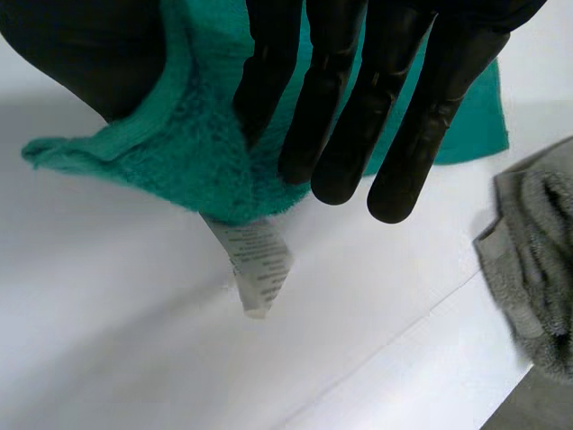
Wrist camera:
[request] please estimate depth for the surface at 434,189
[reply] It's roughly 293 millimeters from the lens.
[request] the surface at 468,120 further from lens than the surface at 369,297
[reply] Yes
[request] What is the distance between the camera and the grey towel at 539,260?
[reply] Looks like 301 millimeters.
